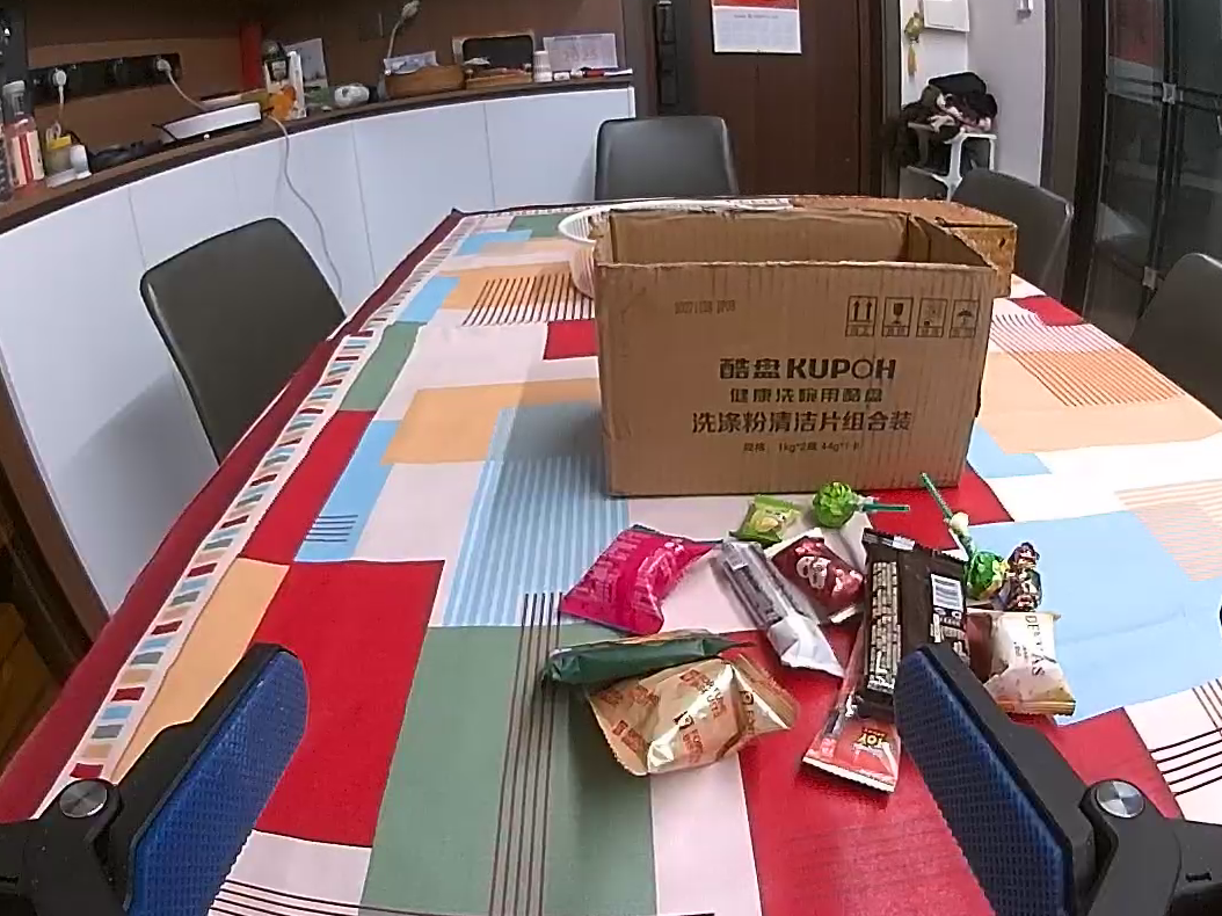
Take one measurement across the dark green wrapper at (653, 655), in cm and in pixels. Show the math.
True size ~ 7.9 cm
Edges: (543, 673), (734, 643)
Size in the image = sqrt((734 - 543)**2 + (673 - 643)**2) = 193 px
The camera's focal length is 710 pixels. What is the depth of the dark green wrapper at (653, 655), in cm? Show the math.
Distance from the camera = focal length * true size / size in the image = 710 * 7.9 / 193 = 29.1 cm
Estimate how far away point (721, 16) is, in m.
2.252
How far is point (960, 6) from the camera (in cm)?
199.2
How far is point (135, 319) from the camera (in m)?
1.034
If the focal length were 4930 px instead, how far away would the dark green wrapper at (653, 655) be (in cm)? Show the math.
Distance from the camera = focal length * true size / size in the image = 4930 * 7.9 / 193 = 201.8 cm
